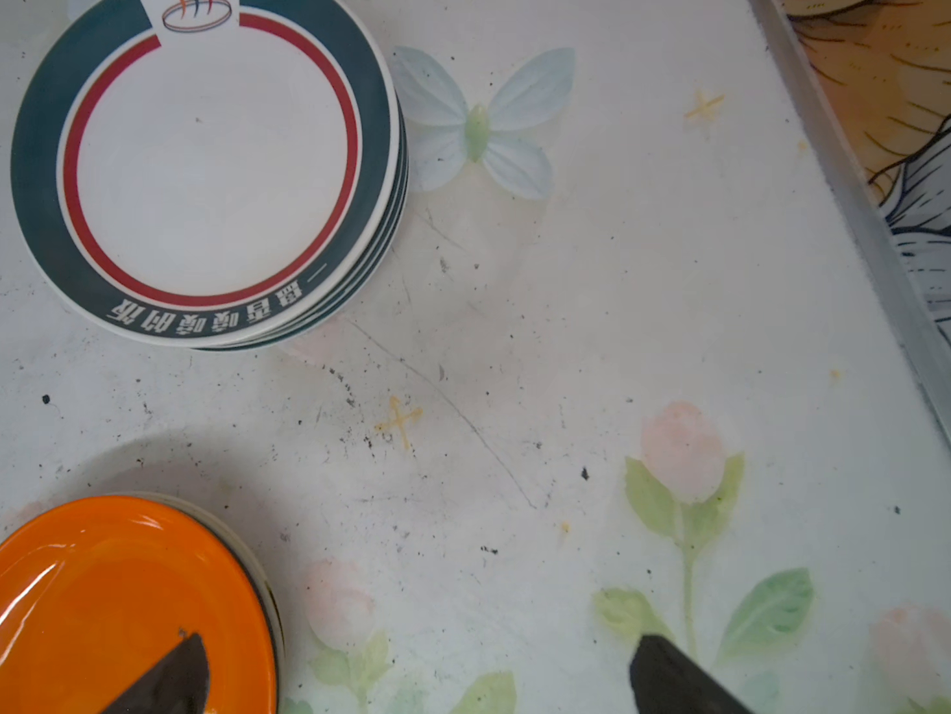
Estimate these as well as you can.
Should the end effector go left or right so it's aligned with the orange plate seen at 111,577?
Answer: Left
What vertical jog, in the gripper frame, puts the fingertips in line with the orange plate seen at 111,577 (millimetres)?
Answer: Down by 70 millimetres
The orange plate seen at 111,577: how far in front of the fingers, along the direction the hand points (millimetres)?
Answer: 91 millimetres
